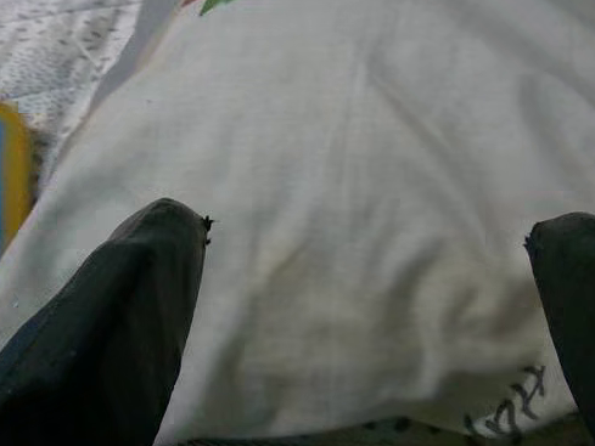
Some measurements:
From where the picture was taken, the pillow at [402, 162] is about 16 centimetres away.
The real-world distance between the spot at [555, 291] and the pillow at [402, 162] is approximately 8 centimetres.
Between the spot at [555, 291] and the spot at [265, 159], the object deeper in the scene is the spot at [265, 159].
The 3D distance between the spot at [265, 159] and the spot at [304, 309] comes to 5 centimetres.
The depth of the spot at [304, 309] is 17 centimetres.
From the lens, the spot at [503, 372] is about 16 centimetres away.
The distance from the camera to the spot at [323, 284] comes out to 16 centimetres.
